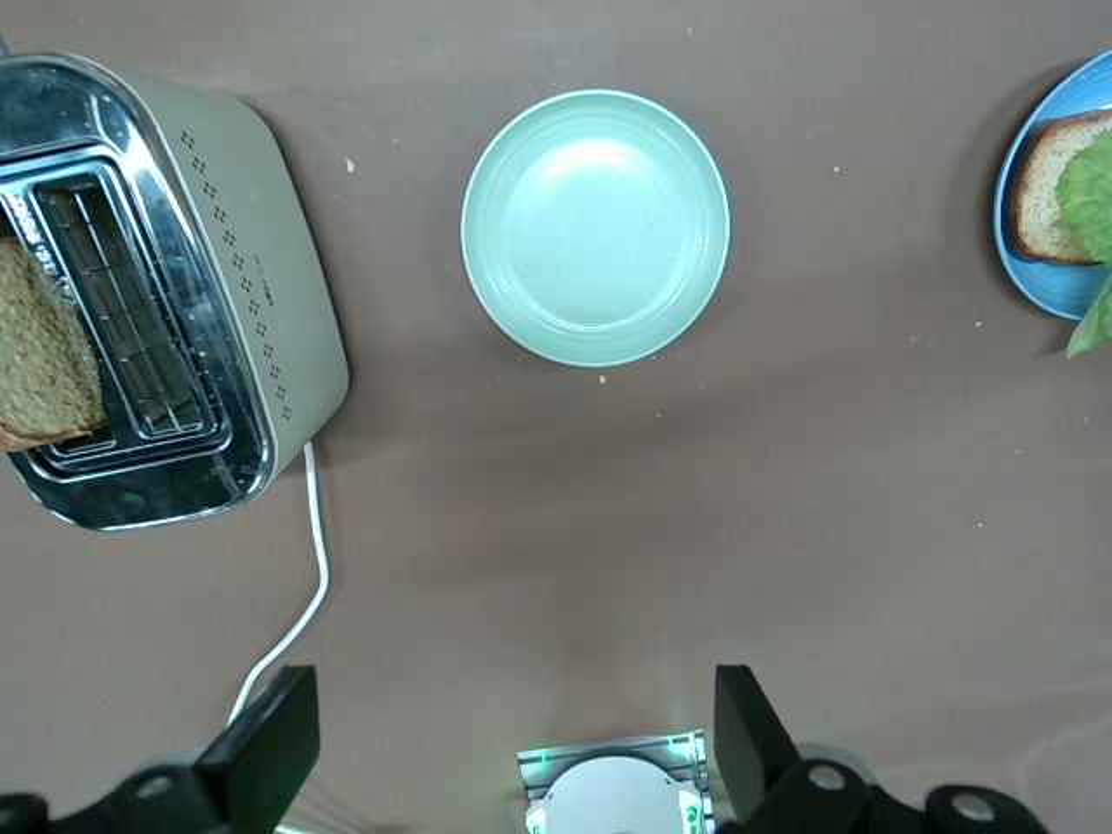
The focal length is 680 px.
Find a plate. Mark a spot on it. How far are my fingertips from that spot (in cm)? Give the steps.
Where the fingertips would meet: pixel (519, 678), depth ≈ 16.4 cm
Plate: pixel (596, 221), depth ≈ 51.2 cm
Forward = object depth - fingertip depth = 51.2 - 16.4 = 34.8 cm
Right of the fingertips ≈ 3.7 cm
Down from the fingertips ≈ -21.7 cm
Straight-line distance = √(forward² + right² + down²) = √(34.8² + 3.7² + (-21.7)²) = 41.2 cm
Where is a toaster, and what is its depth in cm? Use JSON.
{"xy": [148, 195], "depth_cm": 33.4}
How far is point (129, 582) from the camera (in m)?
0.623
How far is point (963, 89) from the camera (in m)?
0.492
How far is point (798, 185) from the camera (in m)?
0.512
